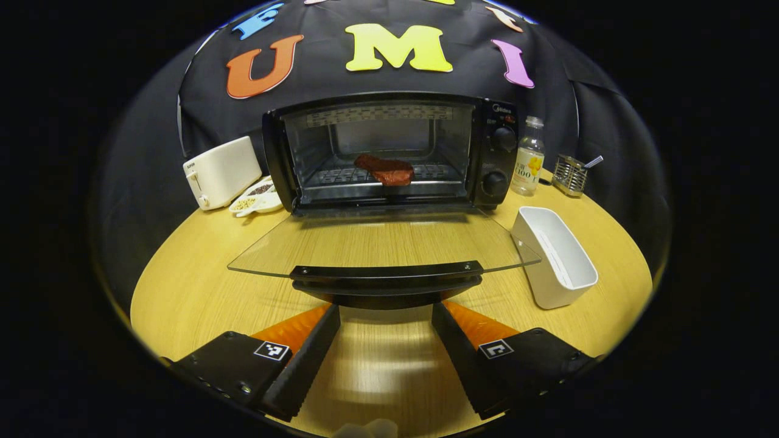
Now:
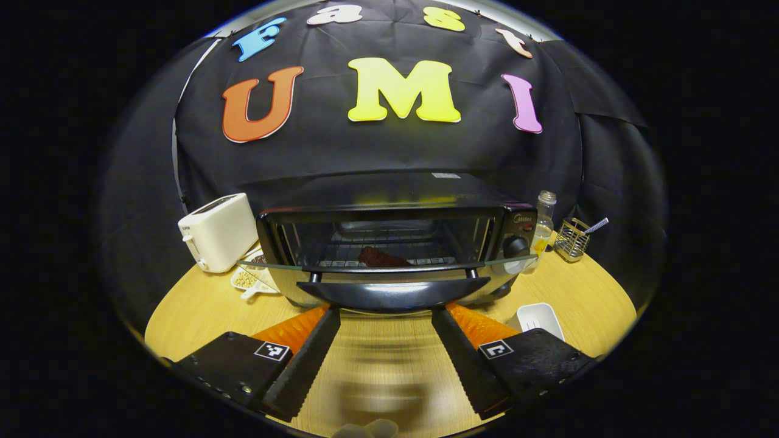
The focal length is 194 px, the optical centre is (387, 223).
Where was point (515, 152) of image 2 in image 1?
[508, 102]
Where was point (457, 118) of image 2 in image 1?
[450, 68]
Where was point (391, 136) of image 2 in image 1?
[386, 83]
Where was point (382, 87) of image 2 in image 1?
[377, 45]
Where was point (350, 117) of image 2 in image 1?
[348, 67]
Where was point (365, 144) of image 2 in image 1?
[362, 89]
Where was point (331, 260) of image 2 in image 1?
[328, 170]
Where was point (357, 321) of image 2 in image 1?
[350, 224]
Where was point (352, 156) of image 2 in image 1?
hidden
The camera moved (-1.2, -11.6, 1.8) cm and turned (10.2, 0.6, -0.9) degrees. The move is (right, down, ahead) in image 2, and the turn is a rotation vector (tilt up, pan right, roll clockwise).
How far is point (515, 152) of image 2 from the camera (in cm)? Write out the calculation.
In image 1: (508, 102)
Lens distortion: too large to triangulate
Estimated depth ≈ 52.3 cm
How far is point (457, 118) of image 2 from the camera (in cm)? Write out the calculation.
In image 1: (450, 68)
Lens distortion: too large to triangulate
Estimated depth ≈ 48.5 cm
